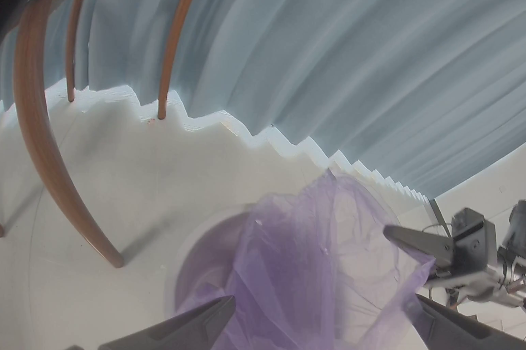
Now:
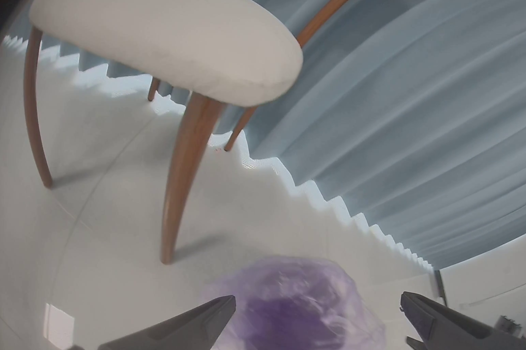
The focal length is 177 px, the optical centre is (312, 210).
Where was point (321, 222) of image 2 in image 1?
[295, 170]
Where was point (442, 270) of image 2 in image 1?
[437, 198]
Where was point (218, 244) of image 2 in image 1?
[173, 226]
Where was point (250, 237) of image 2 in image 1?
[210, 206]
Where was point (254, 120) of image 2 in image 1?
[182, 74]
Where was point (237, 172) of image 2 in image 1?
[179, 138]
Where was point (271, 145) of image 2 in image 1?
[207, 94]
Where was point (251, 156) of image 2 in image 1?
[190, 115]
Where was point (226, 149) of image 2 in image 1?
[160, 118]
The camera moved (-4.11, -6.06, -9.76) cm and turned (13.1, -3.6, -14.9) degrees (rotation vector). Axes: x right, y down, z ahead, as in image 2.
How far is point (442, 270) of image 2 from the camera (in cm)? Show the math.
Match in image 1: (437, 198)
Lens distortion: too large to triangulate
Depth ≈ 191.8 cm
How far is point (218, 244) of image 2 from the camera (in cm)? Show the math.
Match in image 1: (173, 226)
Lens distortion: too large to triangulate
Depth ≈ 43.2 cm
